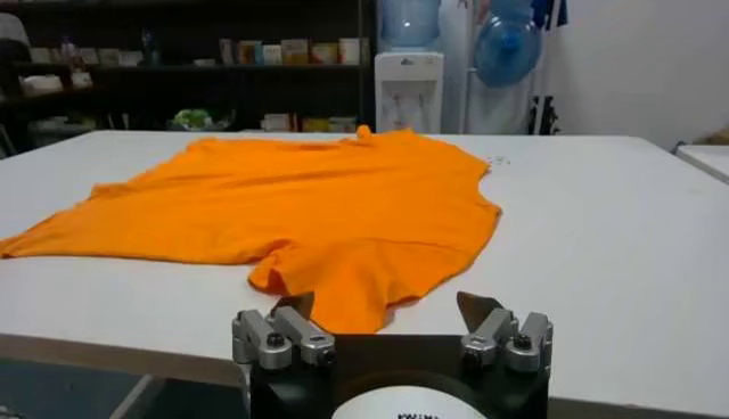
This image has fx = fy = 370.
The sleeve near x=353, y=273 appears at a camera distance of 341mm.
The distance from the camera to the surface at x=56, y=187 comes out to 573mm.
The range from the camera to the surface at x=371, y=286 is 322mm.
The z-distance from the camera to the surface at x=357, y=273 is 341mm.
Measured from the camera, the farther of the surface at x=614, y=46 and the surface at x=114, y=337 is the surface at x=614, y=46.
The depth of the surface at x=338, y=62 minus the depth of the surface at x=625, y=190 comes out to 1355mm.
